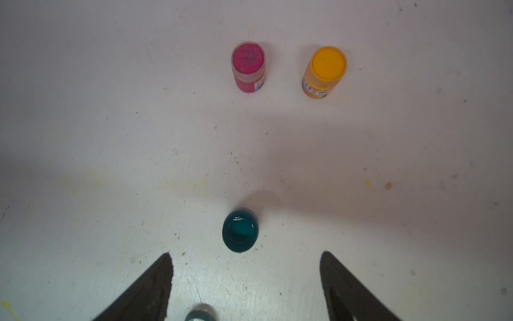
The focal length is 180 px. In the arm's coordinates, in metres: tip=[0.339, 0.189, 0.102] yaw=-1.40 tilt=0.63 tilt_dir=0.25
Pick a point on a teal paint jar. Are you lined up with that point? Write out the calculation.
Teal paint jar: pixel (240, 233)
Spot straight below the gripper: (252, 236)
Offset right in the image ≈ -0.011 m
Offset up in the image ≈ 0.001 m
Image right, in the arm's axes = (cos(yaw), sin(yaw)) = (cos(-1.40), sin(-1.40)) = (0.170, -0.985)
Image up, in the arm's axes = (-sin(yaw), cos(yaw)) = (0.985, 0.170)
Move = offset right × image right + offset up × image up = -0.011 × (0.170, -0.985) + 0.001 × (0.985, 0.170) = (-0.001, 0.011) m
Goal = tip + move = (0.339, 0.189) + (-0.001, 0.011) = (0.338, 0.200) m
Distance to move = √((-0.001)² + 0.011²) = 0.011 m
Lined up (within 0.02 m)? 0.011 < 0.02, so yes
